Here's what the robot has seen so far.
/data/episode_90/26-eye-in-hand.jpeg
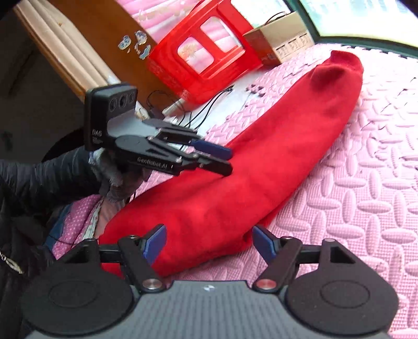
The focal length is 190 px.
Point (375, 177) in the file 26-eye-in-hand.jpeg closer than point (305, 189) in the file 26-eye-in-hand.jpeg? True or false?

true

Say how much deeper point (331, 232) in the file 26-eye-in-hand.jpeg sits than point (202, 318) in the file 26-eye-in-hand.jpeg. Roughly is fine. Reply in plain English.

The depth of point (331, 232) in the file 26-eye-in-hand.jpeg exceeds that of point (202, 318) in the file 26-eye-in-hand.jpeg by 10 cm.

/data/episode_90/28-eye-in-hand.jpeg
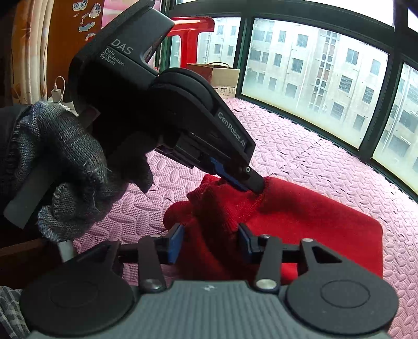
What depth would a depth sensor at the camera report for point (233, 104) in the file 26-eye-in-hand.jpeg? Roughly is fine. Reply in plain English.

By my estimate, point (233, 104) in the file 26-eye-in-hand.jpeg is 51 cm from the camera.

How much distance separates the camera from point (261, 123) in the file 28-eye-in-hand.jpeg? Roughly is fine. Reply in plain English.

The camera is separated from point (261, 123) in the file 28-eye-in-hand.jpeg by 55 cm.

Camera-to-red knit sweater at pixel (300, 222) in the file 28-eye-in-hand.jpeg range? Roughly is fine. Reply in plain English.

Seen from the camera, the red knit sweater at pixel (300, 222) in the file 28-eye-in-hand.jpeg lies at a depth of 18 cm.

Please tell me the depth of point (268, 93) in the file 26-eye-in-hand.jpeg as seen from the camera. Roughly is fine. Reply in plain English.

From the lens, point (268, 93) in the file 26-eye-in-hand.jpeg is about 41 cm away.

